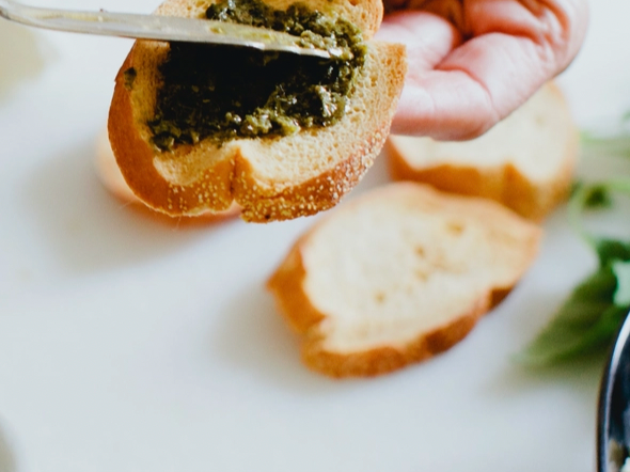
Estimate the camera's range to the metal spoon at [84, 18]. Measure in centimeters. 36.2 centimeters
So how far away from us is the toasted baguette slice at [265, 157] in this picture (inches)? 15.2 inches
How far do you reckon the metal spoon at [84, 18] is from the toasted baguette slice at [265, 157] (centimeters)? 5.2 centimeters
